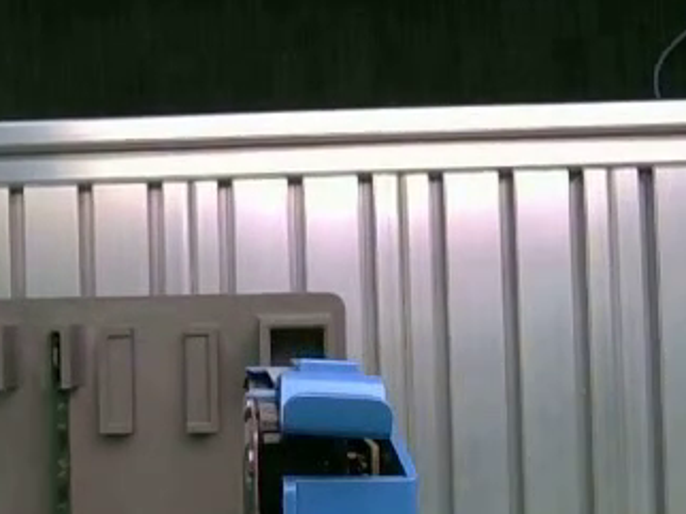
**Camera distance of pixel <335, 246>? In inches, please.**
18.9

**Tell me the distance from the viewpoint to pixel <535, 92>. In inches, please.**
53.2

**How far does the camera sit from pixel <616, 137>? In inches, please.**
19.6

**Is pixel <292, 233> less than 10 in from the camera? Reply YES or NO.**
NO

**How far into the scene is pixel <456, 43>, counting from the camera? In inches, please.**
53.0

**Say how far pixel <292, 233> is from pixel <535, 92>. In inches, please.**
37.8

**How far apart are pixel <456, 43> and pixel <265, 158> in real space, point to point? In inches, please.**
36.8

